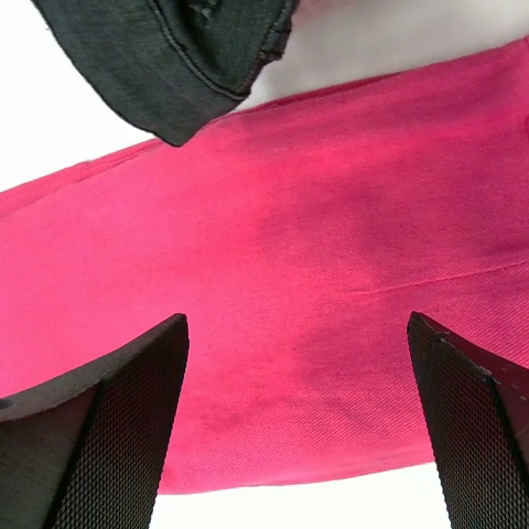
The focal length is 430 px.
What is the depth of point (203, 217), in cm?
26.0
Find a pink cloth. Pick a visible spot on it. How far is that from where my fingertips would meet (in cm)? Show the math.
Where the fingertips would meet: at (296, 325), depth ≈ 14.9 cm
Pink cloth: at (474, 192), depth ≈ 20.0 cm
Ahead = object depth - fingertip depth = 20.0 - 14.9 = 5.1 cm
Right of the fingertips ≈ 8.2 cm
Down from the fingertips ≈ -5.5 cm
Total distance = √(ahead² + right² + down²) = √(5.1² + 8.2² + (-5.5)²) = 11.1 cm
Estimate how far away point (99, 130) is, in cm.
29.9
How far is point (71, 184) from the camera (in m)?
0.290
